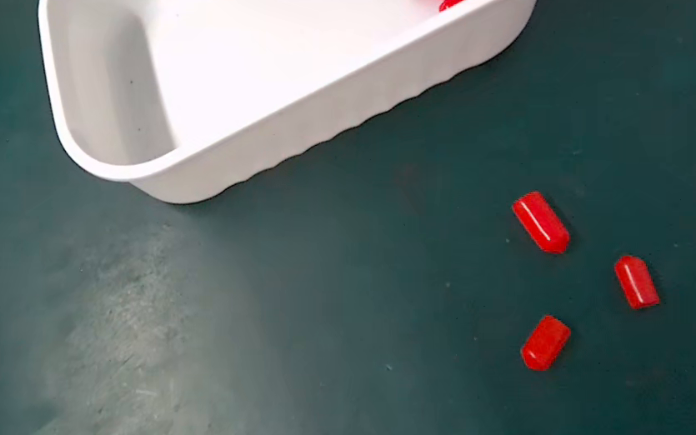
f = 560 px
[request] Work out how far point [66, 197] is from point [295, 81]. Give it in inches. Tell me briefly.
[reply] The straight-line distance between point [66, 197] and point [295, 81] is 6.0 in.
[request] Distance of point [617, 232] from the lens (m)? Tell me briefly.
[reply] Relative to the camera, point [617, 232] sits at a depth of 0.273 m.
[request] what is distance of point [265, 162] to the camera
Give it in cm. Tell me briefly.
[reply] Point [265, 162] appears at a camera distance of 28.7 cm.
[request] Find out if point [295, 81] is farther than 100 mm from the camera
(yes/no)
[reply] Yes
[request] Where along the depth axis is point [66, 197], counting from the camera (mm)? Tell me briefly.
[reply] In this image, the depth of point [66, 197] is roughly 311 mm.
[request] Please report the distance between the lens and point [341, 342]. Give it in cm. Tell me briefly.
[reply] The distance from the camera to point [341, 342] is 26.8 cm.
